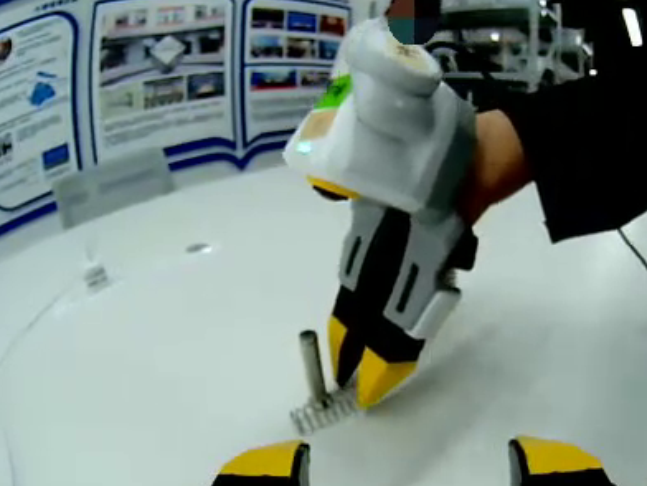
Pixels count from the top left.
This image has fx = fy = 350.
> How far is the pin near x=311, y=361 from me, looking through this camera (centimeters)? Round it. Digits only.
20
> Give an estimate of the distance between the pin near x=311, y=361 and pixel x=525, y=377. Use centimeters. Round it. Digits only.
16
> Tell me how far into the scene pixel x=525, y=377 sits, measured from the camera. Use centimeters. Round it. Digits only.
21
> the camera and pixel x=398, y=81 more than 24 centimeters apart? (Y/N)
N
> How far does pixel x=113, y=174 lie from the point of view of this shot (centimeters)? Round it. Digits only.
95
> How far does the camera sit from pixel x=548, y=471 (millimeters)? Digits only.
64
